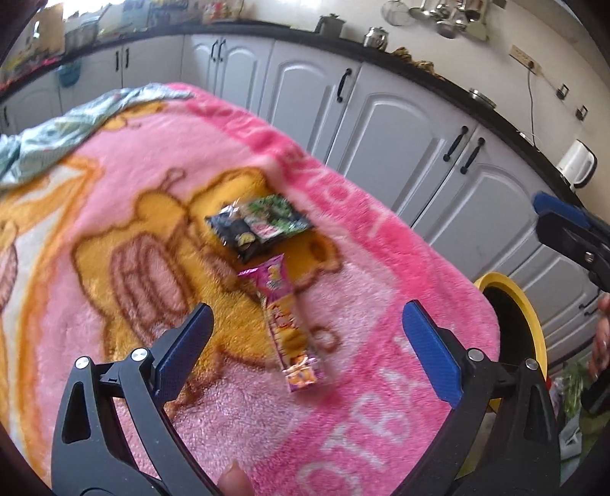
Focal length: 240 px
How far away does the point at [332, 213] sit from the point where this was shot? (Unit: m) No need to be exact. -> 0.23 metres
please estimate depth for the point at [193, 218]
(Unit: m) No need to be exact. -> 0.18 metres
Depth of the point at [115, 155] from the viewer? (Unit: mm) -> 207 millimetres
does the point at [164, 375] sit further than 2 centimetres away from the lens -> yes
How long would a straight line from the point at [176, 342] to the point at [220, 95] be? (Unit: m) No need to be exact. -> 1.30 metres
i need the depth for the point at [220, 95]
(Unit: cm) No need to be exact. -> 101 centimetres
